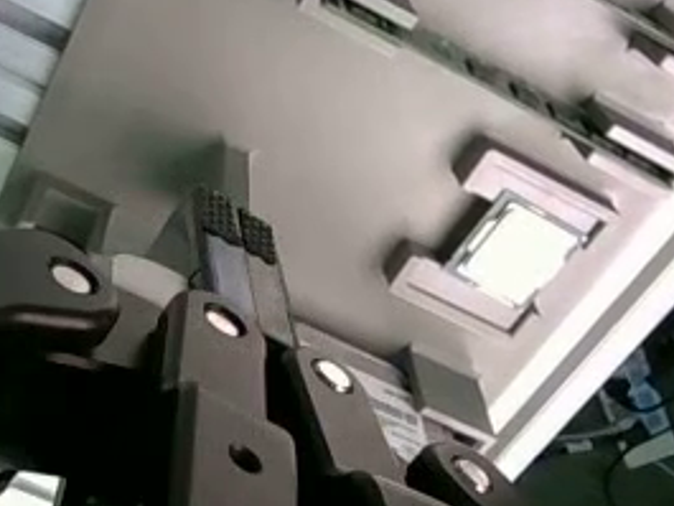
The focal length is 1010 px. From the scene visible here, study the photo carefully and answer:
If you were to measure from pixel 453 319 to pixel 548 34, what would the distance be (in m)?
0.11

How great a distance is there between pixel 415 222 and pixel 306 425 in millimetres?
267

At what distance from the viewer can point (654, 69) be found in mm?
366

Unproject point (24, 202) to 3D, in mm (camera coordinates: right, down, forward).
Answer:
(-116, -19, 364)

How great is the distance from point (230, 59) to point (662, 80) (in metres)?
0.15

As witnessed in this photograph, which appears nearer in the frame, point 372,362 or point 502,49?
point 502,49

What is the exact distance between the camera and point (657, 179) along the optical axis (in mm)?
362

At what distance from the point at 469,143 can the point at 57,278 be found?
27.6cm

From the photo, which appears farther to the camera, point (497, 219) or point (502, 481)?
point (497, 219)

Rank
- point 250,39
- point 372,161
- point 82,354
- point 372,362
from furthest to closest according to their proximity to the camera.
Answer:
point 372,362 > point 372,161 > point 250,39 > point 82,354

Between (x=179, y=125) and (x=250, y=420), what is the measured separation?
0.877ft

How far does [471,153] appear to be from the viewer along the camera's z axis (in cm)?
36.9

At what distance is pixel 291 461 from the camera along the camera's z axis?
9.9 centimetres

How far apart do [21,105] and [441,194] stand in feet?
0.51

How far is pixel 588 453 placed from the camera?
146.2 centimetres

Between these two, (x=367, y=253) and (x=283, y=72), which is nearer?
(x=283, y=72)

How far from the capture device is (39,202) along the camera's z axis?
352 mm

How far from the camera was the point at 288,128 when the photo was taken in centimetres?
36.1

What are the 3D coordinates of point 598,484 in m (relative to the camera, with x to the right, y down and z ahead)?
(0.368, 0.332, 1.494)

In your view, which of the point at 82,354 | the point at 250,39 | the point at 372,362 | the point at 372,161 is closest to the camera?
the point at 82,354

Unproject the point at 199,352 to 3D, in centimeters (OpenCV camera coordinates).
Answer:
(-1.6, 1.2, 11.6)

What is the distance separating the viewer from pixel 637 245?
405mm

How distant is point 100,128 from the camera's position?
0.35 m
